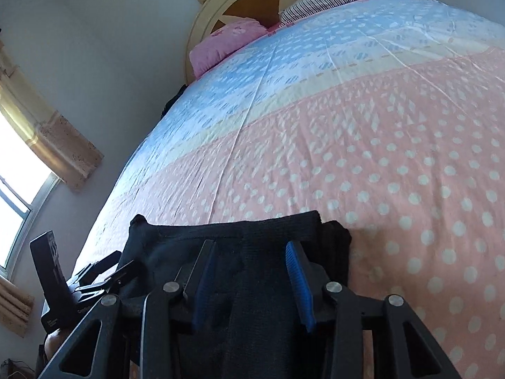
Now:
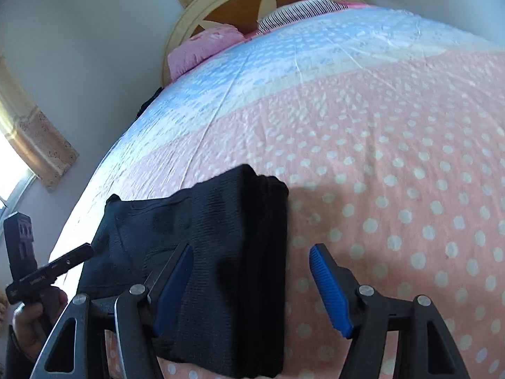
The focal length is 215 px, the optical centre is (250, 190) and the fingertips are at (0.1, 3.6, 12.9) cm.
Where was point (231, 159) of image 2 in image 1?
[270, 180]
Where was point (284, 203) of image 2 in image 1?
[347, 256]
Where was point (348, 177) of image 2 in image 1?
[415, 221]
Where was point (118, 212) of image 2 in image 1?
[145, 239]
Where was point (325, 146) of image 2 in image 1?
[384, 174]
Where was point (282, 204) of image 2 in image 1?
[345, 257]
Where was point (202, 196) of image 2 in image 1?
[250, 238]
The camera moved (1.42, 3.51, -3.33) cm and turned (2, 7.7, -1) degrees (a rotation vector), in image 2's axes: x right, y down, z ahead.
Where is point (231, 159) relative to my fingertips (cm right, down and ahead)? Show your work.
Match in image 1: (270, 180)
Lens distortion: small
With the camera's turn undone = (270, 180) rotated by (-2, -7.7, 1) degrees = (241, 188)
Shift in y = 188 - 159 = 29 px
Pixels from centre = 188 - 190 = -2 px
Depth = (focal length · move down - pixels from centre · move ahead) / shift = (215 · 3.51 - (-2) · (-3.33)) / 29 = (754.65 - 6.66) / 29 = 747.99 / 29 = 25.8 cm
Right of the camera = (x - centre x) · depth / focal length = (231 - 250) · 25.8 / 215 = -2.3 cm
Down from the camera = (y - centre y) · depth / focal length = (159 - 190) · 25.8 / 215 = -3.7 cm
From the fingertips = (right, down, depth) - fingertips = (-2.3, -3.7, 25.8) - (0.1, 3.6, 12.9) = (-2.4, -7.3, 12.9) cm
Between the fingers? no
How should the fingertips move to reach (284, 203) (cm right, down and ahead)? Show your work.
Match in image 1: (347, 256)
Lens distortion: too large to triangulate
Estimated depth ≈ 15.4 cm
Right of the camera = (x - centre x) · depth / focal length = (284 - 250) · 15.4 / 215 = 2.4 cm
Down from the camera = (y - centre y) · depth / focal length = (203 - 190) · 15.4 / 215 = 0.9 cm
From the fingertips = (right, down, depth) - fingertips = (2.4, 0.9, 15.4) - (0.1, 3.6, 12.9) = (2.3, -2.7, 2.5) cm
Between the fingers? no
